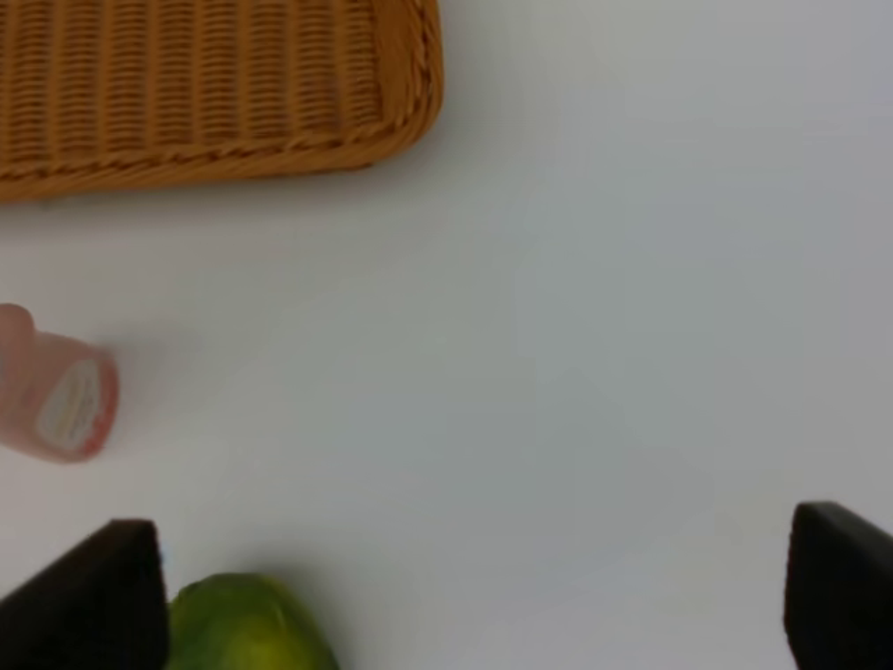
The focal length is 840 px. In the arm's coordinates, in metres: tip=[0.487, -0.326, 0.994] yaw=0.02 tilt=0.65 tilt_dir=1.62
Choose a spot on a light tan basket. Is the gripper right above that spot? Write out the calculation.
Light tan basket: pixel (129, 94)
Going straight down, the gripper lands at: (469, 563)
Error right in the image ≈ -0.173 m
Error up in the image ≈ 0.238 m
Image right, in the arm's axes = (cos(yaw), sin(yaw)) = (cos(0.02), sin(0.02)) = (1.000, 0.020)
Image up, in the arm's axes = (-sin(yaw), cos(yaw)) = (-0.020, 1.000)
Move = error right * image right + error up * image up = -0.173 * (1.000, 0.020) + 0.238 * (-0.020, 1.000) = (-0.178, 0.235) m
Goal = tip + move = (0.487, -0.326) + (-0.178, 0.235) = (0.309, -0.091) m
Length of the move = sqrt((-0.178)^2 + 0.235^2) = 0.295 m
Lined up (within 0.02 m)? 0.295 >= 0.02, so no
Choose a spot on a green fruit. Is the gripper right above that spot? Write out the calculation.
Green fruit: pixel (233, 621)
Going straight down, the gripper lands at: (469, 563)
Error right in the image ≈ -0.089 m
Error up in the image ≈ -0.020 m
Image right, in the arm's axes = (cos(yaw), sin(yaw)) = (cos(0.02), sin(0.02)) = (1.000, 0.020)
Image up, in the arm's axes = (-sin(yaw), cos(yaw)) = (-0.020, 1.000)
Move = error right * image right + error up * image up = -0.089 * (1.000, 0.020) + (-0.020) * (-0.020, 1.000) = (-0.089, -0.022) m
Goal = tip + move = (0.487, -0.326) + (-0.089, -0.022) = (0.398, -0.348) m
Length of the move = sqrt((-0.089)^2 + (-0.022)^2) = 0.092 m
Lined up (within 0.02 m)? 0.092 >= 0.02, so no
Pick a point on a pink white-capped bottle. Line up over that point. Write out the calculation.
Pink white-capped bottle: pixel (57, 380)
Going straight down, the gripper lands at: (469, 563)
Error right in the image ≈ -0.168 m
Error up in the image ≈ 0.074 m
Image right, in the arm's axes = (cos(yaw), sin(yaw)) = (cos(0.02), sin(0.02)) = (1.000, 0.020)
Image up, in the arm's axes = (-sin(yaw), cos(yaw)) = (-0.020, 1.000)
Move = error right * image right + error up * image up = -0.168 * (1.000, 0.020) + 0.074 * (-0.020, 1.000) = (-0.169, 0.071) m
Goal = tip + move = (0.487, -0.326) + (-0.169, 0.071) = (0.318, -0.255) m
Length of the move = sqrt((-0.169)^2 + 0.071^2) = 0.183 m
Lined up before moving (within 0.02 m)? 0.183 >= 0.02, so no
